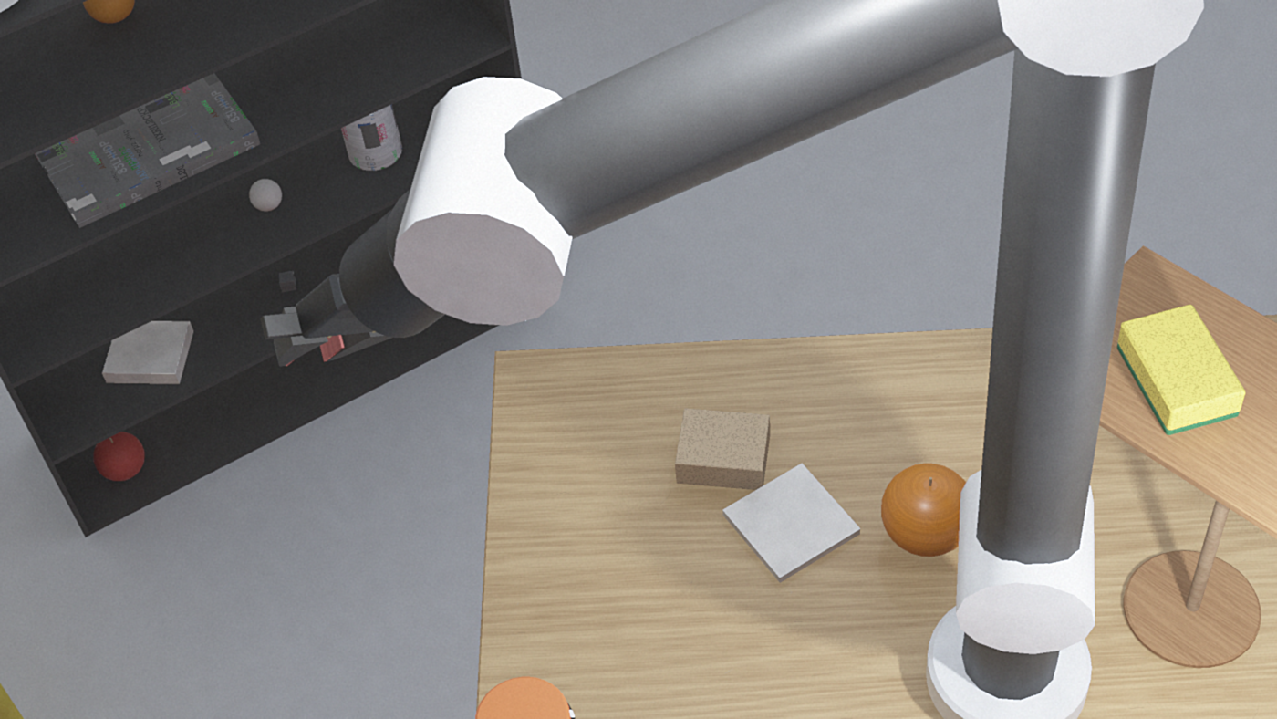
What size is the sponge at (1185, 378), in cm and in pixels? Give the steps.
Real span ≈ 9.3 cm
Edge pixels: (1149, 314), (1211, 423)
Span in the image = √((1211 − 1149)² + (423 − 314)²) = 125 px
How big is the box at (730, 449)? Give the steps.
Real span ≈ 8.0 cm
Edge pixels: (678, 445), (767, 452)
Span in the image = √((767 − 678)² + (452 − 445)²) = 89 px
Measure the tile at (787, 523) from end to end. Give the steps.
Real span ≈ 8.8 cm
Edge pixels: (750, 547), (832, 497)
Span in the image = √((832 − 750)² + (547 − 497)²) = 96 px
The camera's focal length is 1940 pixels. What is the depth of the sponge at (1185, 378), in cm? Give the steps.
Distance from the camera = focal length × real span / span in the image = 1940 × 9.3 / 125 = 144.3 cm
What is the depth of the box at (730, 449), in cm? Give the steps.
Distance from the camera = focal length × real span / span in the image = 1940 × 8.0 / 89 = 174.4 cm
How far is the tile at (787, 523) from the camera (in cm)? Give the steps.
Distance from the camera = focal length × real span / span in the image = 1940 × 8.8 / 96 = 177.8 cm
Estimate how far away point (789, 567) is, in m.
1.673
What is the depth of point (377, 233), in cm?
120.6
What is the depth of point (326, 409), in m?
2.825
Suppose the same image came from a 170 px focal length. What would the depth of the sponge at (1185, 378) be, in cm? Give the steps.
Distance from the camera = focal length × real span / span in the image = 170 × 9.3 / 125 = 12.6 cm
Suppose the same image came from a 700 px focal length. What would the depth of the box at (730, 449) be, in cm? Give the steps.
Distance from the camera = focal length × real span / span in the image = 700 × 8.0 / 89 = 62.9 cm
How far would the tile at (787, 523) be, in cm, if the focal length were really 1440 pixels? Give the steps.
Distance from the camera = focal length × real span / span in the image = 1440 × 8.8 / 96 = 132.0 cm
